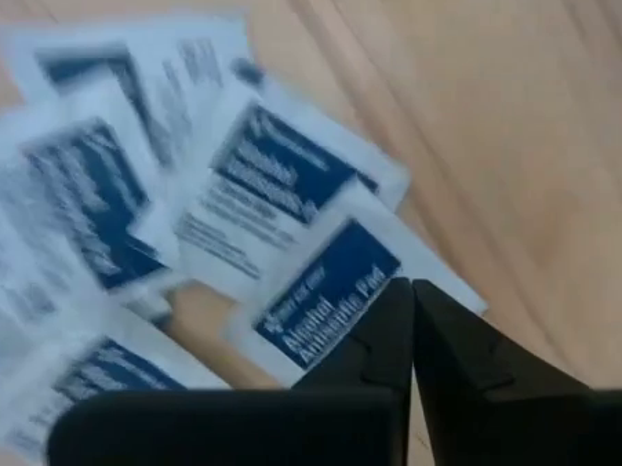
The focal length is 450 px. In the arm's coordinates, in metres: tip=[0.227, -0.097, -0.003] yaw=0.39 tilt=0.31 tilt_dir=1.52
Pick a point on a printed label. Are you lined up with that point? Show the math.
Printed label: at (317, 309)
Spot straight below the gripper: (405, 290)
Offset right in the picture ~ -0.023 m
Offset up in the picture ~ -0.005 m
Picture right, in the arm's axes = (cos(yaw), sin(yaw)) = (cos(0.39), sin(0.39)) = (0.925, 0.380)
Picture up, in the arm's axes = (-sin(yaw), cos(yaw)) = (-0.380, 0.925)
Move = offset right * picture right + offset up * picture up = -0.023 * (0.925, 0.380) + (-0.005) * (-0.380, 0.925) = (-0.019, -0.013) m
Goal = tip + move = (0.227, -0.097) + (-0.019, -0.013) = (0.208, -0.110) m
Distance to move = sqrt((-0.019)**2 + (-0.013)**2) = 0.023 m
Lined up (within 0.02 m)? 0.023 >= 0.02, so no
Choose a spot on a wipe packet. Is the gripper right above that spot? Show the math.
Wipe packet: at (277, 160)
Spot straight below the gripper: (405, 290)
Offset right in the picture ~ -0.032 m
Offset up in the picture ~ 0.033 m
Picture right, in the arm's axes = (cos(yaw), sin(yaw)) = (cos(0.39), sin(0.39)) = (0.925, 0.380)
Picture up, in the arm's axes = (-sin(yaw), cos(yaw)) = (-0.380, 0.925)
Move = offset right * picture right + offset up * picture up = -0.032 * (0.925, 0.380) + 0.033 * (-0.380, 0.925) = (-0.042, 0.018) m
Goal = tip + move = (0.227, -0.097) + (-0.042, 0.018) = (0.185, -0.079) m
Distance to move = sqrt((-0.042)**2 + 0.018**2) = 0.046 m
Lined up (within 0.02 m)? 0.046 >= 0.02, so no
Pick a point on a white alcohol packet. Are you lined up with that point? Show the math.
White alcohol packet: at (112, 355)
Spot straight below the gripper: (405, 290)
Offset right in the picture ~ -0.072 m
Offset up in the picture ~ -0.014 m
Picture right, in the arm's axes = (cos(yaw), sin(yaw)) = (cos(0.39), sin(0.39)) = (0.925, 0.380)
Picture up, in the arm's axes = (-sin(yaw), cos(yaw)) = (-0.380, 0.925)
Move = offset right * picture right + offset up * picture up = -0.072 * (0.925, 0.380) + (-0.014) * (-0.380, 0.925) = (-0.061, -0.040) m
Goal = tip + move = (0.227, -0.097) + (-0.061, -0.040) = (0.166, -0.137) m
Distance to move = sqrt((-0.061)**2 + (-0.040)**2) = 0.073 m
Lined up (within 0.02 m)? 0.073 >= 0.02, so no
